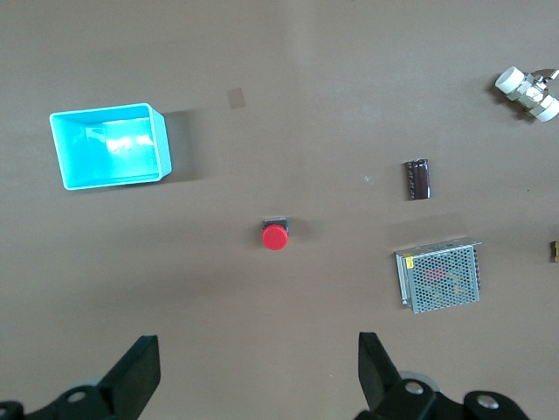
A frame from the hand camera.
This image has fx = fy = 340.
Q1. At which pixel can you see a button, and how far away, in centimeters?
A1. (277, 237), 49.5 cm

